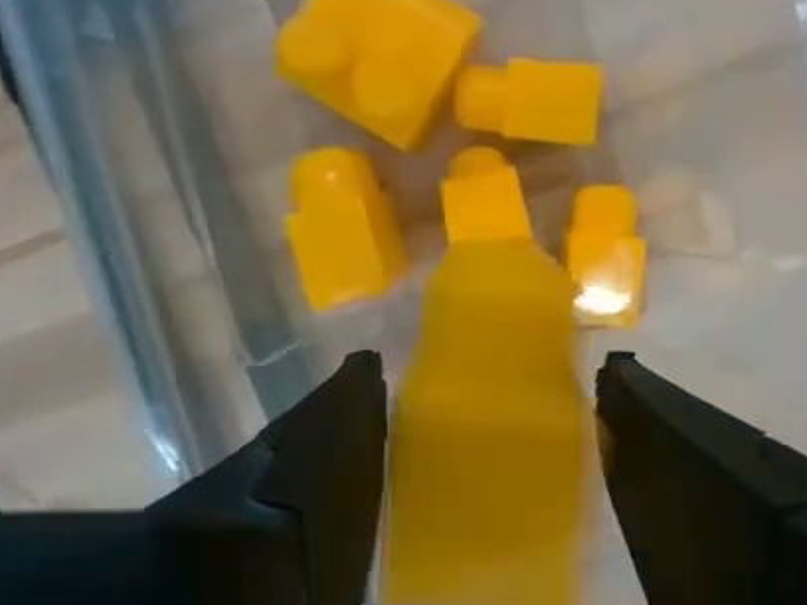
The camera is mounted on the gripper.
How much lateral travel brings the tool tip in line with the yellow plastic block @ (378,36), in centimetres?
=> 3.2 left
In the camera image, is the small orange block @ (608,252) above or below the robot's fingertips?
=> above
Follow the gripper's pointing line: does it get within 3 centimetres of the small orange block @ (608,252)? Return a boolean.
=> false
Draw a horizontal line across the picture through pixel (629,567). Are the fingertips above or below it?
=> above
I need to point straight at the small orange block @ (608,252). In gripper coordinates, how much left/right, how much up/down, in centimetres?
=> 6.1 right / 2.9 down
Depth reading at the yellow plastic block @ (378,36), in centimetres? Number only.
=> 24.4
